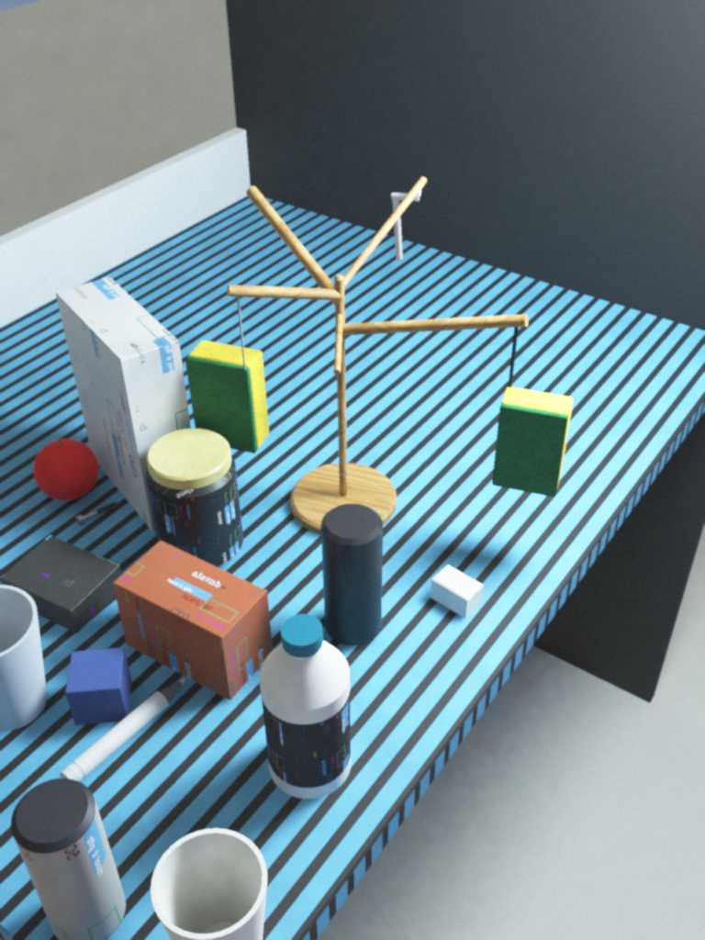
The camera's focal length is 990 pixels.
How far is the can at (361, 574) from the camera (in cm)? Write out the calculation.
Actual span ≈ 5.1 cm
Endpoints: (323, 574), (382, 574)
Span in pixels = 382 - 323 = 59 px
Distance from the camera = focal length × actual span / span in pixels = 990 × 5.1 / 59 = 85.6 cm
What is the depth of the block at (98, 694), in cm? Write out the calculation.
Actual span ≈ 6.1 cm
Endpoints: (95, 650), (101, 723)
Span in pixels = √((101 - 95)² + (723 - 650)²) = 73 px
Distance from the camera = focal length × actual span / span in pixels = 990 × 6.1 / 73 = 82.7 cm
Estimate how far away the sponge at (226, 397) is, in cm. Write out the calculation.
Actual span ≈ 10.5 cm
Endpoints: (222, 344), (231, 448)
Span in pixels = √((231 - 222)² + (448 - 344)²) = 104 px
Distance from the camera = focal length × actual span / span in pixels = 990 × 10.5 / 104 = 100.0 cm
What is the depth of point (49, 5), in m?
5.462
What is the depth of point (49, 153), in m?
3.802
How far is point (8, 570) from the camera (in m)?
0.987
